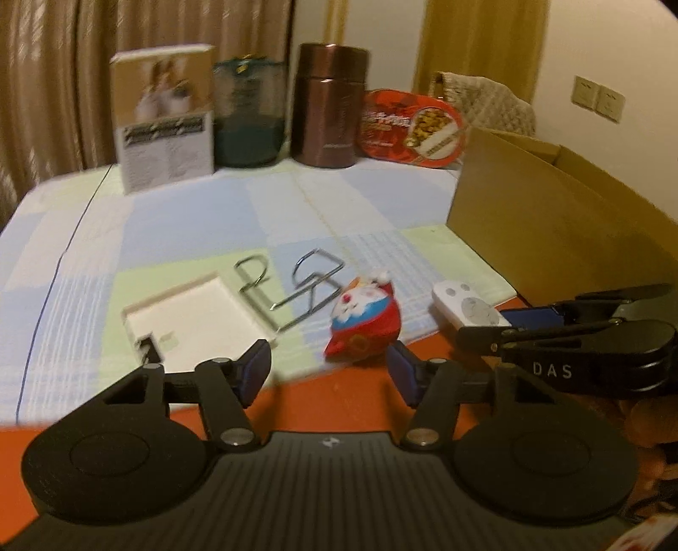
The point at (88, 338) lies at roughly 0.180 m from the camera.
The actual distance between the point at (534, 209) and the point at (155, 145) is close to 0.431 m.
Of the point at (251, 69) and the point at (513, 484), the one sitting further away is the point at (251, 69).
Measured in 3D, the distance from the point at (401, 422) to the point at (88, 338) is 0.225 m.
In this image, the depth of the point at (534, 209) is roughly 0.240 m.
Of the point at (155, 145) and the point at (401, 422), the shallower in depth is the point at (401, 422).
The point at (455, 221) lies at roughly 0.351 m from the camera.
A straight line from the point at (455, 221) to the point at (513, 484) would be 0.344 m long.
